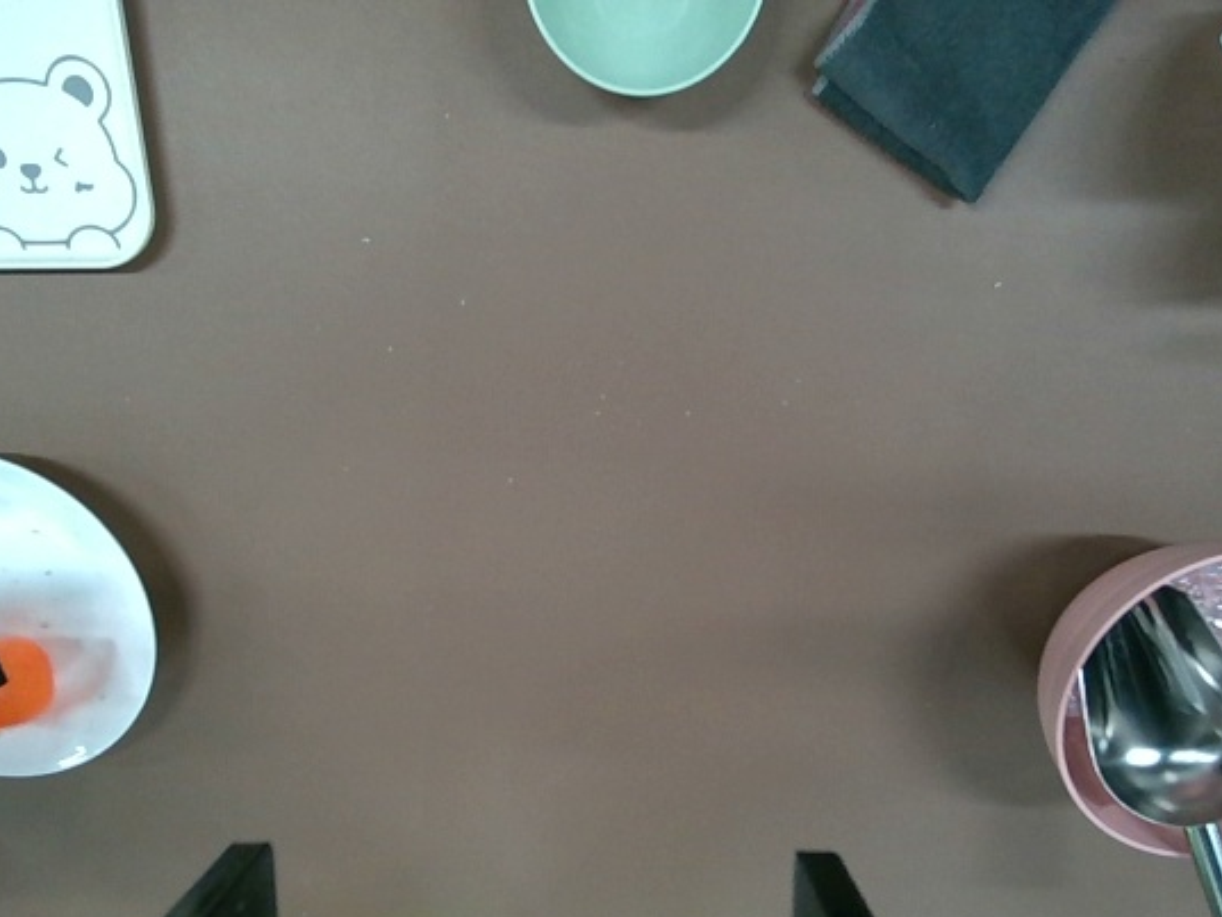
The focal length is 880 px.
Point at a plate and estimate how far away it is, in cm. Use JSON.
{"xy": [7, 610], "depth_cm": 57.6}
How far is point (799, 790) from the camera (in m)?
0.623
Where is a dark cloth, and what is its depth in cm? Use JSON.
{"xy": [956, 69], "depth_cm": 46.4}
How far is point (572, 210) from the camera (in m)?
0.505
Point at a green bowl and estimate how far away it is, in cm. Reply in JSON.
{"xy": [647, 35], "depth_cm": 47.2}
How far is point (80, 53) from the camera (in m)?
0.479
